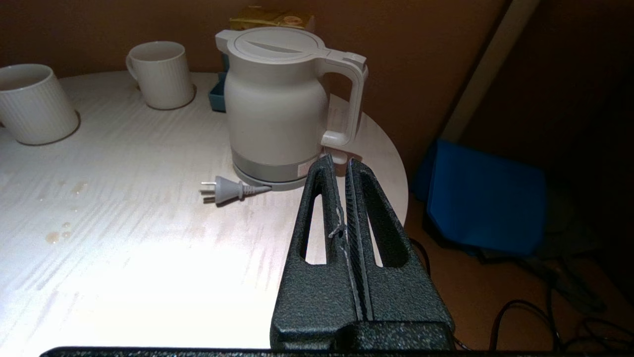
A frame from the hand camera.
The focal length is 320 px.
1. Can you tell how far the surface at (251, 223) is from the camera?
16.1 in
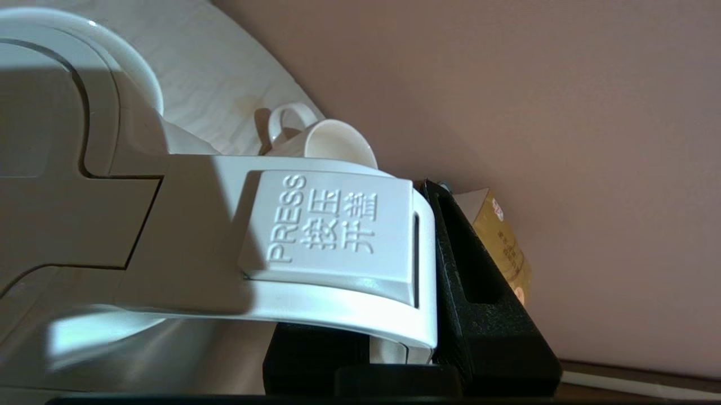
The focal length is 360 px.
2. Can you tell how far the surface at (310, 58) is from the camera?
16.3 in
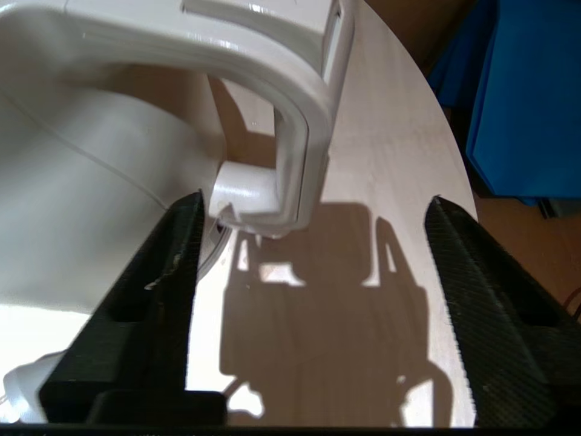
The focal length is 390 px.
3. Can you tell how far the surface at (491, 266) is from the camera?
3.6 in
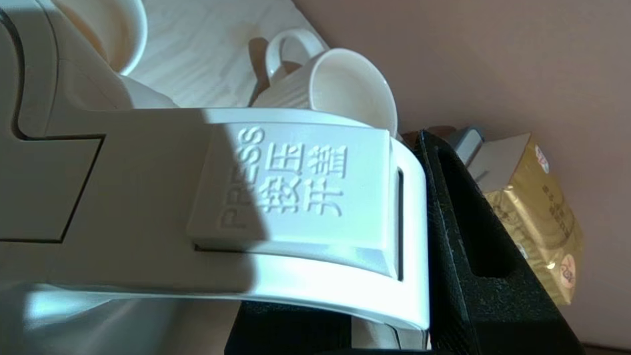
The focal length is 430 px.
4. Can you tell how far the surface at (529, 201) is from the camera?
14.6 in
